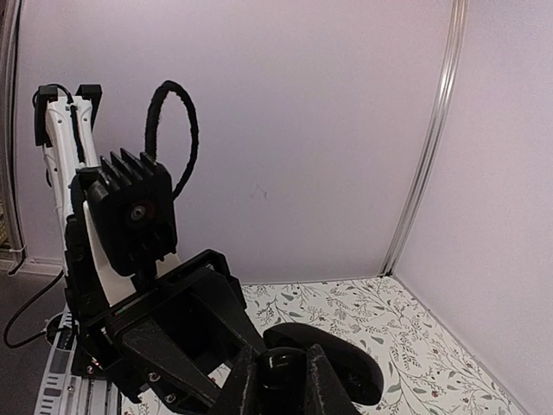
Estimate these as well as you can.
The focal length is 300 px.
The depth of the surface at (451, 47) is 24.7 in.
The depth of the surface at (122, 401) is 12.7 in.
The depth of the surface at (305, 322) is 22.9 in.
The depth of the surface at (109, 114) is 19.4 in.
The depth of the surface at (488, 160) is 22.3 in.
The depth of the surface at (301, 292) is 26.6 in.
